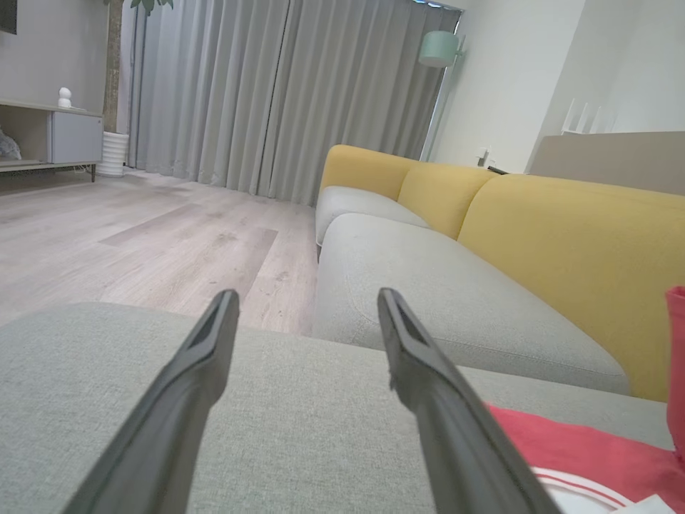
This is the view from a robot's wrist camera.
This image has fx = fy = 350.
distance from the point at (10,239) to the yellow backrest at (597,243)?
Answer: 1.977m.
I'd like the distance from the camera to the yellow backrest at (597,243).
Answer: 0.915m.
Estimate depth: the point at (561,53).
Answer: 1.742m.
